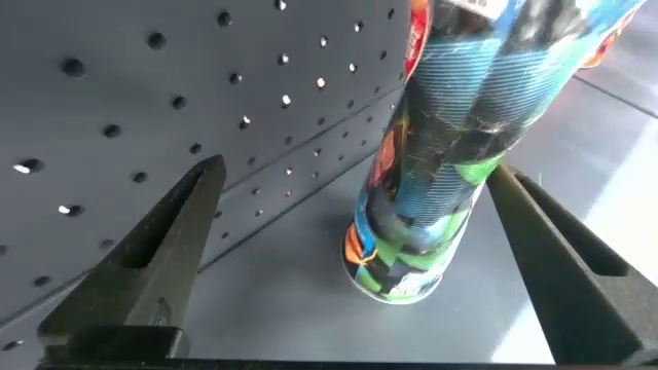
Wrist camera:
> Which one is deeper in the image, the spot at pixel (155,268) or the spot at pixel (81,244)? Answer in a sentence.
In this photo, of the spot at pixel (81,244) and the spot at pixel (155,268), the more distant one is the spot at pixel (81,244).
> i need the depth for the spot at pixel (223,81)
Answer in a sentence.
The camera is separated from the spot at pixel (223,81) by 130 mm.
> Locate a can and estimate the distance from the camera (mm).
(451,176), 119 mm
